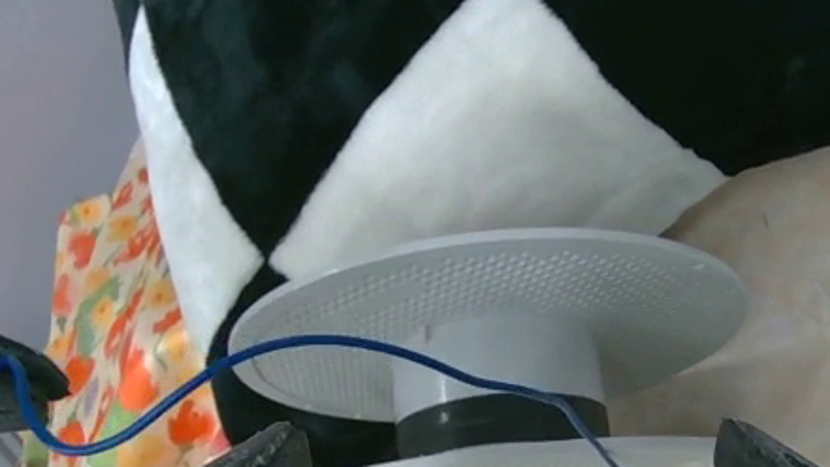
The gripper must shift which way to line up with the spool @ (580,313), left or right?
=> Should be right.
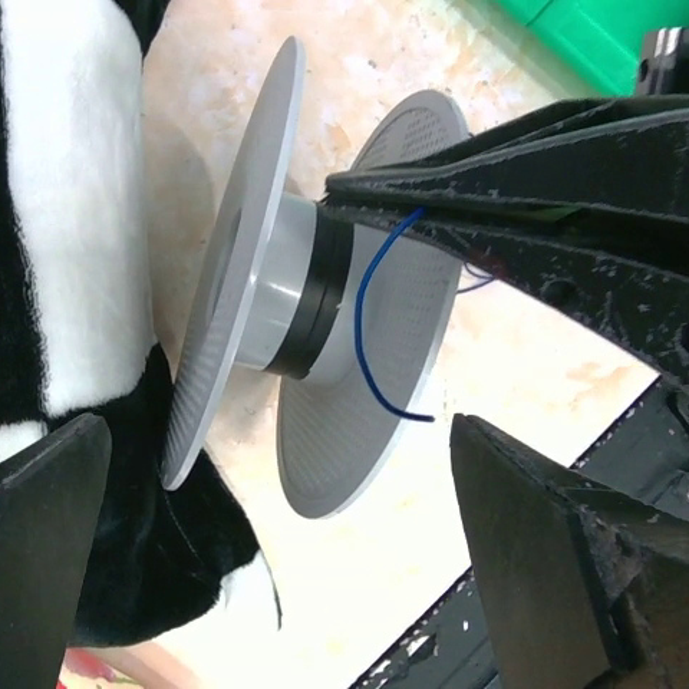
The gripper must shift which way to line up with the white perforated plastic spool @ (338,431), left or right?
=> Should be right.
